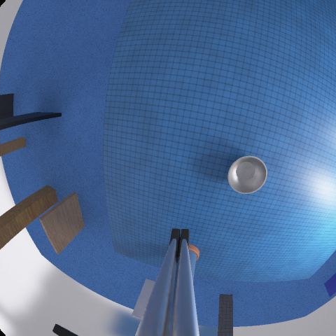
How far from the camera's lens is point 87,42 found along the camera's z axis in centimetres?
91.0

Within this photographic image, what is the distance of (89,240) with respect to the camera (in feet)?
5.892

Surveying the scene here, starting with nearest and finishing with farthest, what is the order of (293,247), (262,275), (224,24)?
1. (224,24)
2. (293,247)
3. (262,275)

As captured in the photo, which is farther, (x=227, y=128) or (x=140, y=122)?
(x=140, y=122)

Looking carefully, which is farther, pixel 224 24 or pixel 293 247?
pixel 293 247

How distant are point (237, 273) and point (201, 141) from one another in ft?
1.848

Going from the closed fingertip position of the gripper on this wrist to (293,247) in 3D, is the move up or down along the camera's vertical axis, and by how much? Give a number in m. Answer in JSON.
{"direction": "down", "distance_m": 0.257}

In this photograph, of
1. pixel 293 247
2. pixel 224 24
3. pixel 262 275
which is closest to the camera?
pixel 224 24

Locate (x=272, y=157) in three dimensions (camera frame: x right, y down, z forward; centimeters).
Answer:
(25.8, -2.6, 32.2)

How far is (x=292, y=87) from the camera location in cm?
24.8

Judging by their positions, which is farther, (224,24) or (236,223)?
(236,223)

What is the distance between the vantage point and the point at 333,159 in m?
0.260

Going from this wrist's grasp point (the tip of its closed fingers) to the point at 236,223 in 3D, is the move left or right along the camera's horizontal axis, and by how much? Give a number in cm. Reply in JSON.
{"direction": "right", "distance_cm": 19.3}

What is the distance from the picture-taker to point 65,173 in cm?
145.3

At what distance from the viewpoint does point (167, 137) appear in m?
0.380

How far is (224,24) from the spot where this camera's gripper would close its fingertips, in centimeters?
43.2

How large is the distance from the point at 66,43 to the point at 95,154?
3.921 ft

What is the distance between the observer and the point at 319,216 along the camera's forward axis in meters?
0.325

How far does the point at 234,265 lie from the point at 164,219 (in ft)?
1.131

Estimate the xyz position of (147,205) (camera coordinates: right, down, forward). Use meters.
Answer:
(-0.064, 0.116, 0.472)

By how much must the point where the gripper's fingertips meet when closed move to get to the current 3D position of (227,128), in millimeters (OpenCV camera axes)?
(127, -142, 221)

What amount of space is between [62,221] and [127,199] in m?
1.341

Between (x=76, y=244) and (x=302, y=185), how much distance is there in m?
2.788

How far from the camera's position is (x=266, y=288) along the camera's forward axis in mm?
1374

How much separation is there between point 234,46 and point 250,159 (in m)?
0.278

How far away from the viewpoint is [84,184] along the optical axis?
1.410m

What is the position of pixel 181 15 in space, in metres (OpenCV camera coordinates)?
(0.015, -0.384, 0.257)
